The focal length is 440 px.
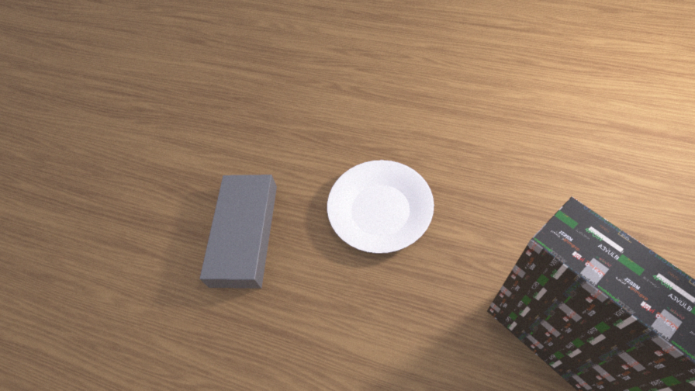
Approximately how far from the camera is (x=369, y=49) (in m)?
0.811

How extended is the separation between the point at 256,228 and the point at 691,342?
18.54 inches

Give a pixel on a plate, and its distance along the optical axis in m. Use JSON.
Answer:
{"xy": [380, 206], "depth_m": 0.636}

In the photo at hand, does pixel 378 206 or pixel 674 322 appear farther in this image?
pixel 378 206

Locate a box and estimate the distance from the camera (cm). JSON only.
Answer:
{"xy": [240, 233], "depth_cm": 60.1}

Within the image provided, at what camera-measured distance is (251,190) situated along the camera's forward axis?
0.635 metres

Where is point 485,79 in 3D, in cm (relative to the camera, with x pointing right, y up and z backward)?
(23.2, 19.5, -74.7)

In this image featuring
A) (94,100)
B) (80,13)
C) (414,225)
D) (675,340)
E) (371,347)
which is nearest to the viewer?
(675,340)

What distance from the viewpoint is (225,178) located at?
25.60 inches

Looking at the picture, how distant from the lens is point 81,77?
0.845 metres

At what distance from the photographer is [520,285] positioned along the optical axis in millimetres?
438

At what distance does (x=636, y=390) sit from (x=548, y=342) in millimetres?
90

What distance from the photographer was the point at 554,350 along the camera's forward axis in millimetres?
473

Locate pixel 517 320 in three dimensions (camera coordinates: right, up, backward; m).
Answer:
(0.191, -0.141, -0.498)

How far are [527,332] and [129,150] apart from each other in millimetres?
657

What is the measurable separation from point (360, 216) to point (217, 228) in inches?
7.81

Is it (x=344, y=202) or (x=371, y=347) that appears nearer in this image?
(x=371, y=347)

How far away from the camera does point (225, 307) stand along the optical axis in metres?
0.585

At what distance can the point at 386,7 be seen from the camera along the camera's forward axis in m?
0.867
